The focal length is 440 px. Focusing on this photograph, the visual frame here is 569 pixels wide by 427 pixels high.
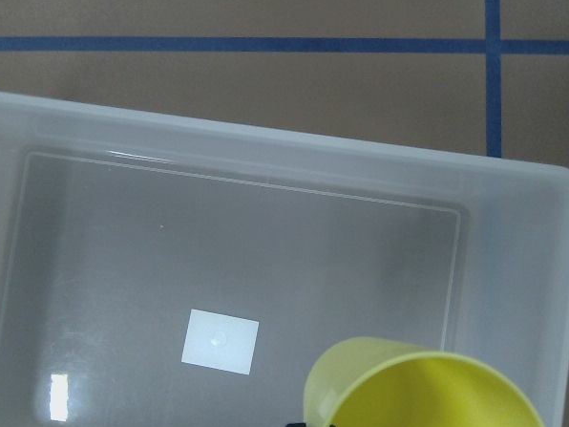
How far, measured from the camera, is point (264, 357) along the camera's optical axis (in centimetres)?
28.7

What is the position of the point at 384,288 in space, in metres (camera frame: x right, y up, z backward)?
(0.064, -0.048, -0.288)

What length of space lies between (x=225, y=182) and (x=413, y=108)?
0.437 feet

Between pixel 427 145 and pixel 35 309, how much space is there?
27.8 cm

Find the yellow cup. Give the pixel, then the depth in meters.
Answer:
[423, 395], 0.215 meters

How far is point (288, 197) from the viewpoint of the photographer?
0.955ft

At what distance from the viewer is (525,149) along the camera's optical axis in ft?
0.958

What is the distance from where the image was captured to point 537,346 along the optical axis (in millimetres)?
204

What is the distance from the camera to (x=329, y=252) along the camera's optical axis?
0.289 meters

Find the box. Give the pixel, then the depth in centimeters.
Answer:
(262,138), 19.6 centimeters

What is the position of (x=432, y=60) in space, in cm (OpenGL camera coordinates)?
(9.8, 10.1, -29.5)

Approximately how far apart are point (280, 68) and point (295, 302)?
0.155m

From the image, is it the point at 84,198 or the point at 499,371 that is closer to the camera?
the point at 499,371

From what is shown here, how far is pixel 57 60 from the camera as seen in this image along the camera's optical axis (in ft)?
0.971

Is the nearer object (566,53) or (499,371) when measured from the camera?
(499,371)

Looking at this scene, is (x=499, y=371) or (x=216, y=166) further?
(x=216, y=166)

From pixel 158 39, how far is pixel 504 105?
0.234 metres

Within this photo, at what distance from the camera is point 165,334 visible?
11.32 inches

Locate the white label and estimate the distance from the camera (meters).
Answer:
(221, 341), 0.287 meters

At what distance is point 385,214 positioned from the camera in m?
0.290
